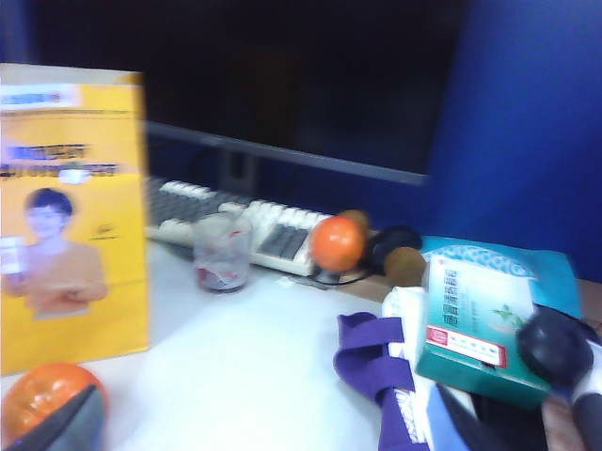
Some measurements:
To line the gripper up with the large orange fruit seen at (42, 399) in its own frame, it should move 7.4 in to the left and 7.6 in down.
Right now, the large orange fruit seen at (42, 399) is 11.9 in from the gripper tips.
